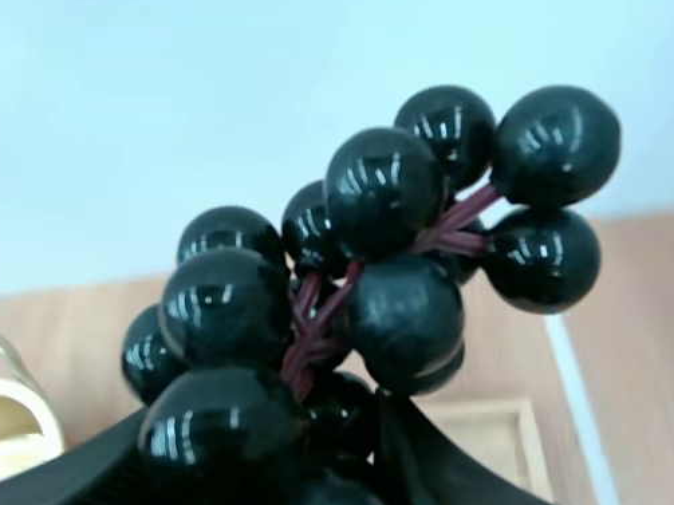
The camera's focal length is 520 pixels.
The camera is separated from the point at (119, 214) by 41.1cm.
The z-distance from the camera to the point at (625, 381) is 29.3cm.
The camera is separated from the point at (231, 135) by 33.9cm.
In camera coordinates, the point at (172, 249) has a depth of 41.2cm.
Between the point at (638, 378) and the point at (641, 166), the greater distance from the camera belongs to the point at (641, 166).
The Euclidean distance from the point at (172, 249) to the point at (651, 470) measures 35.1cm.
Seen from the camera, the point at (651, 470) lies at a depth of 26.9cm.
